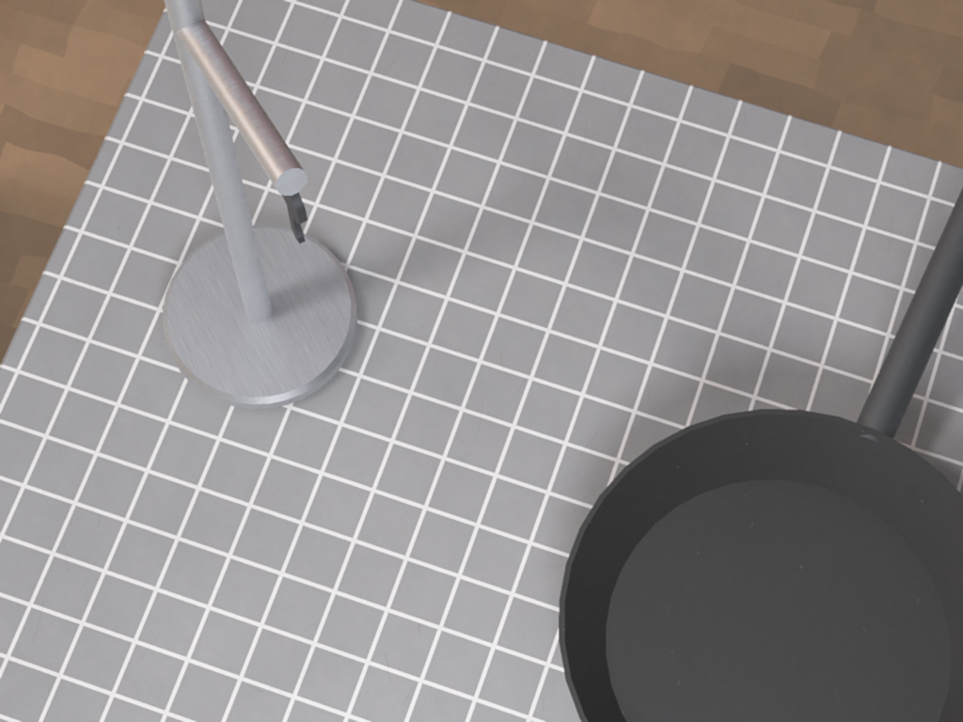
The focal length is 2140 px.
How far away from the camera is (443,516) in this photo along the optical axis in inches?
46.42

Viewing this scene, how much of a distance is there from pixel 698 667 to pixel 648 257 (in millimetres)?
243

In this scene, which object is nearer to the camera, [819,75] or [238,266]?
[238,266]

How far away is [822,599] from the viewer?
115.9 cm

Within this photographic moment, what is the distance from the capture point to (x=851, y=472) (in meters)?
1.169

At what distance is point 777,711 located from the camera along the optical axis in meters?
1.136

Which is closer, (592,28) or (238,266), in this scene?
(238,266)

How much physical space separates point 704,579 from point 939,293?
201 mm

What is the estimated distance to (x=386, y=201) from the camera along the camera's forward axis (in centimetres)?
124.8

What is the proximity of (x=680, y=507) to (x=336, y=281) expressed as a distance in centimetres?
23.3

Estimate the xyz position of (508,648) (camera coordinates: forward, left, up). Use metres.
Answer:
(1.152, -0.014, -0.155)

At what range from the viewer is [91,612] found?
1.159m

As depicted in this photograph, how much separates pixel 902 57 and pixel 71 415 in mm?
1036

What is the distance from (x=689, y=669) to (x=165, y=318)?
352 millimetres

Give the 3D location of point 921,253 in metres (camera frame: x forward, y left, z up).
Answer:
(1.237, -0.255, 0.062)

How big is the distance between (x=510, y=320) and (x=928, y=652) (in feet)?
0.973

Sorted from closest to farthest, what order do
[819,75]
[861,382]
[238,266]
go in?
[238,266] → [861,382] → [819,75]

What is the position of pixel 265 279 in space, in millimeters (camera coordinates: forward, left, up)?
(1215, 123, 46)

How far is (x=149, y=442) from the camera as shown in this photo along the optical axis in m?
1.194

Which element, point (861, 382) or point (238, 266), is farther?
point (861, 382)

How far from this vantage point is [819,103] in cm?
195.4

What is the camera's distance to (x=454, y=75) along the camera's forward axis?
1.279 metres

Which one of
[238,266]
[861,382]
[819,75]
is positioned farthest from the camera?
[819,75]
